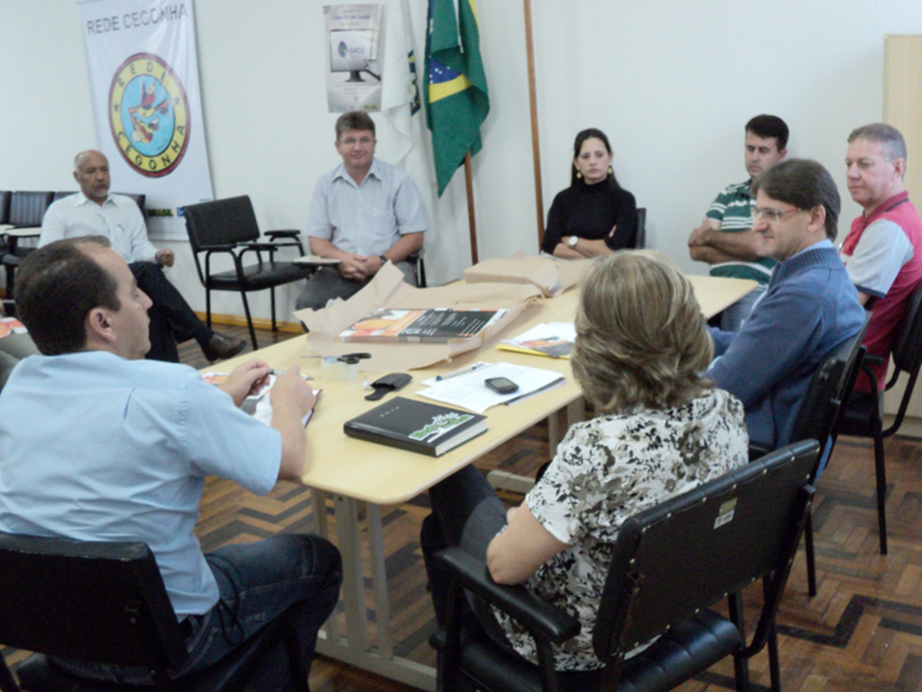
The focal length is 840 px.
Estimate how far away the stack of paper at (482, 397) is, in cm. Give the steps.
Edges: (418, 393), (564, 377)
Actual span across the line of sight: about 35.5 cm
Apparent span = sqrt((564 - 418)^2 + (393 - 377)^2) = 147 px
Distance = focal length * actual span / apparent span = 840 * 35.5 / 147 = 202.9 cm
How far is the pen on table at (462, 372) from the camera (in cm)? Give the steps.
Edges: (434, 379), (487, 362)
Actual span across the line of sight: about 14.2 cm
Apparent span = sqrt((487 - 434)^2 + (379 - 362)^2) = 56 px
Distance = focal length * actual span / apparent span = 840 * 14.2 / 56 = 213.0 cm
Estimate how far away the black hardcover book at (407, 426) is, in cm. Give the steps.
Edges: (344, 431), (487, 425)
Actual span across the line of sight: about 30.2 cm
Apparent span = sqrt((487 - 344)^2 + (431 - 425)^2) = 143 px
Distance = focal length * actual span / apparent span = 840 * 30.2 / 143 = 177.4 cm
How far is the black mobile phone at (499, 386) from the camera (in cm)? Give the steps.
Edges: (487, 378), (515, 392)
Actual span across the line of sight: about 7.3 cm
Apparent span = sqrt((515 - 487)^2 + (392 - 378)^2) = 31 px
Distance = focal length * actual span / apparent span = 840 * 7.3 / 31 = 197.8 cm
